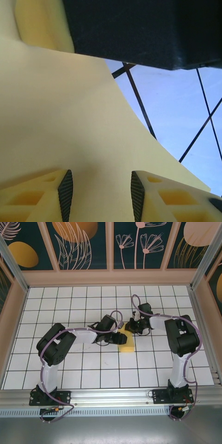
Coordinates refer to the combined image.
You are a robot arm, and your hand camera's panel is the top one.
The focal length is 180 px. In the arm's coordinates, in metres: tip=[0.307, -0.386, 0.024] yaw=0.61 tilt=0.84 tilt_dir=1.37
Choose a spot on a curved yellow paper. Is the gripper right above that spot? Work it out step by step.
Curved yellow paper: at (44, 115)
Spot straight below the gripper: (86, 173)
Gap right in the picture ~ -0.026 m
Gap up in the picture ~ 0.031 m
Picture right, in the arm's axes = (cos(yaw), sin(yaw)) = (cos(0.61), sin(0.61)) = (0.820, 0.573)
Picture up, in the arm's axes = (-sin(yaw), cos(yaw)) = (-0.573, 0.820)
Move = gap right * picture right + gap up * picture up = -0.026 * (0.820, 0.573) + 0.031 * (-0.573, 0.820) = (-0.039, 0.011) m
Target = tip + move = (0.307, -0.386) + (-0.039, 0.011) = (0.268, -0.375) m
Distance to move = sqrt((-0.039)**2 + 0.011**2) = 0.041 m
Lined up (within 0.02 m)? 0.041 >= 0.02, so no
